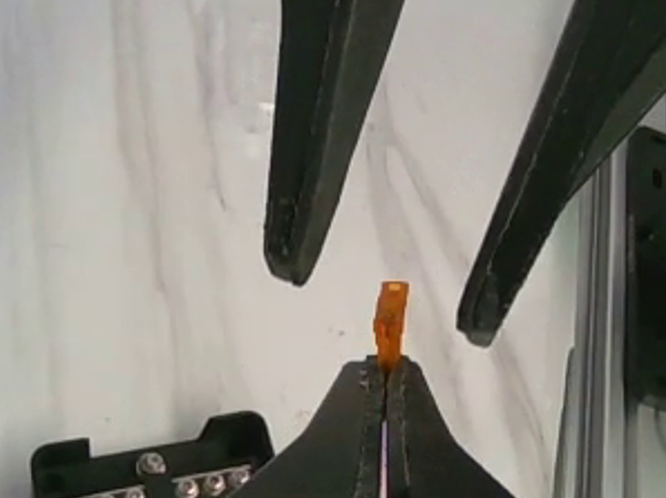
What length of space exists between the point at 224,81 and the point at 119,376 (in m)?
0.182

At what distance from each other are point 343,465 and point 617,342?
14.84 inches

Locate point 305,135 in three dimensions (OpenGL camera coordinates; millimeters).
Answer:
(-4, 16, -127)

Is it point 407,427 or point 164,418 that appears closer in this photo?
point 407,427

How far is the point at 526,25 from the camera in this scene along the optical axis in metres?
0.583

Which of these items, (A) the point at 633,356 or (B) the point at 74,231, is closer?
(B) the point at 74,231

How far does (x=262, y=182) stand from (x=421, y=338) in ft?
0.364

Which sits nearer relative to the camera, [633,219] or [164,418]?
[164,418]

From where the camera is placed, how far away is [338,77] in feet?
0.405

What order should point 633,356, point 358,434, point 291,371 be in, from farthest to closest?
point 633,356
point 291,371
point 358,434

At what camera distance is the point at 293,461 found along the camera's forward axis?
0.325 feet

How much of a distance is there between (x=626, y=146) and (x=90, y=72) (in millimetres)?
318

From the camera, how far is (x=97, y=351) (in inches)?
14.35

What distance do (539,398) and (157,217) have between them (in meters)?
0.200

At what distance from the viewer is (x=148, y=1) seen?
19.32 inches

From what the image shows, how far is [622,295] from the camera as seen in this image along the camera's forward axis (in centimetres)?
45.9

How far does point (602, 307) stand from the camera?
1.494 feet

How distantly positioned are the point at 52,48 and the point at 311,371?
0.213m

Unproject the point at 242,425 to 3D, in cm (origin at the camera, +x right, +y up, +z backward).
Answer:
(-3.4, -6.7, -33.3)

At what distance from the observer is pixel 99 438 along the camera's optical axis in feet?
1.129

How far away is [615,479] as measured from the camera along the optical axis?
1.309 ft

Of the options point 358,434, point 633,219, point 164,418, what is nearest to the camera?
point 358,434

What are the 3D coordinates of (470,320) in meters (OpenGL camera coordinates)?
(0.022, -0.012, -0.140)
